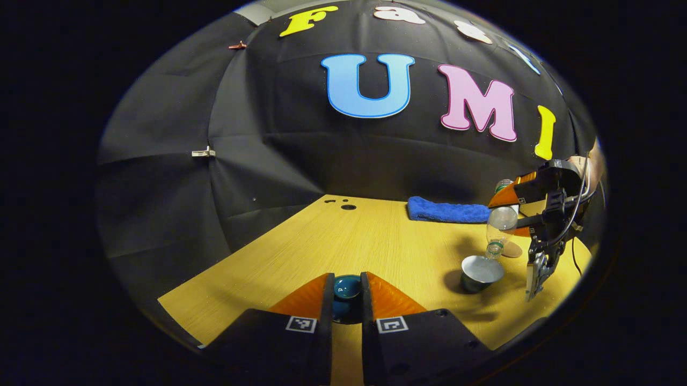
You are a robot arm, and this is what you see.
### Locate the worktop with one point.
(x=300, y=241)

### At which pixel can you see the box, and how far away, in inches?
This photo doesn't show any box.

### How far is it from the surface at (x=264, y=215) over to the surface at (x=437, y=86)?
I get 36.4 inches.

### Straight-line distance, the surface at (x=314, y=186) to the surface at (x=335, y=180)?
It's about 4.1 inches.

